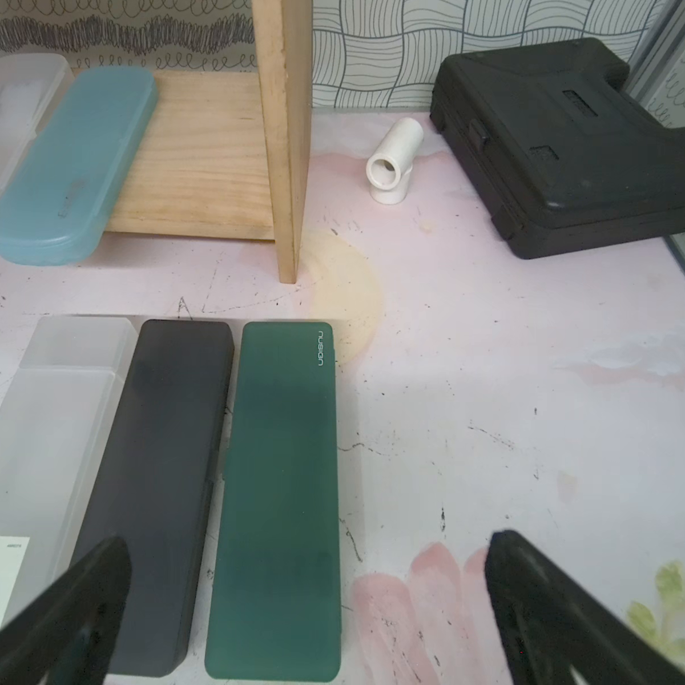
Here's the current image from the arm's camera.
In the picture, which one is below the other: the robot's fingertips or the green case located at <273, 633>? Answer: The green case located at <273, 633> appears below the robot's fingertips in the picture.
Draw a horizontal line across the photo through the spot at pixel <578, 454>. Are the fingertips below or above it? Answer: The fingertips appear below the spot at pixel <578, 454> in the photo.
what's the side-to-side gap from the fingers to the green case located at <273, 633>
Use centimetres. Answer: 1.7 cm to the left, roughly.
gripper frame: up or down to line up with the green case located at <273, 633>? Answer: In the gripper's own frame, the vertical direction toward the green case located at <273, 633> is down.
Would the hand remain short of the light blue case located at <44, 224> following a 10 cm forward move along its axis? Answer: yes
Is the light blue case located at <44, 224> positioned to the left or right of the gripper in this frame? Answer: Left for the light blue case located at <44, 224>.
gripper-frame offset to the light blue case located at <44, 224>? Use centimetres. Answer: Go 18.0 cm to the left, 3.4 cm up and 20.4 cm forward.
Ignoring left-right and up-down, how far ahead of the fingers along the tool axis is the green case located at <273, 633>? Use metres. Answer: 0.049 m from the fingertips.
